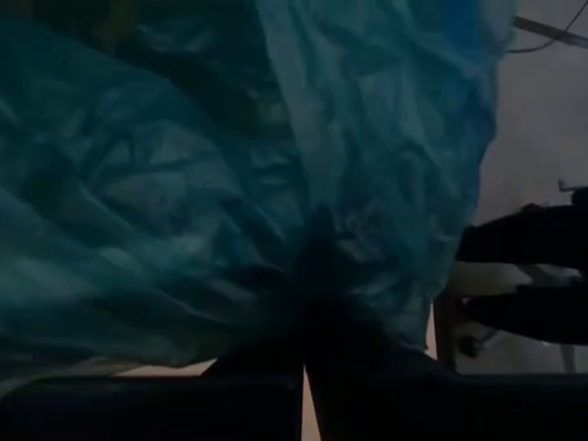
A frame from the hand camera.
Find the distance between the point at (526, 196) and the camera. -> 1.60 metres.
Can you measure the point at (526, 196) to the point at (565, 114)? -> 0.54 metres.
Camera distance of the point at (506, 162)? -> 1.62 metres.
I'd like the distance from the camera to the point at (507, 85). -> 1.75 metres.
